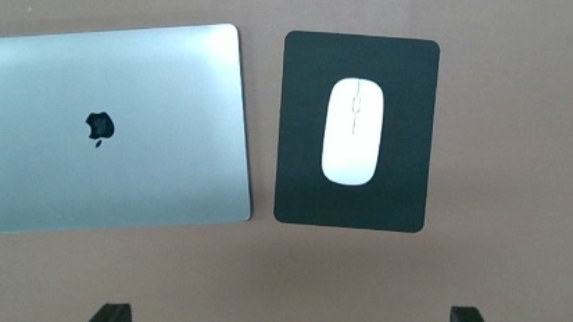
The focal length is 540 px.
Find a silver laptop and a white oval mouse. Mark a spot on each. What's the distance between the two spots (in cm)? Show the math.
Silver laptop: pixel (107, 129), depth ≈ 56.7 cm
White oval mouse: pixel (354, 120), depth ≈ 56.9 cm
Gap across the image ≈ 26.1 cm
Depth gap = 56.9 - 56.7 = 0.2 cm
Distance = √(gap across the image² + depth gap²) = √(26.1² + 0.2²) = 26.1 cm
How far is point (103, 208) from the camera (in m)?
0.578
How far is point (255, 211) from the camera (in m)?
0.584
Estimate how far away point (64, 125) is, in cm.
56.7
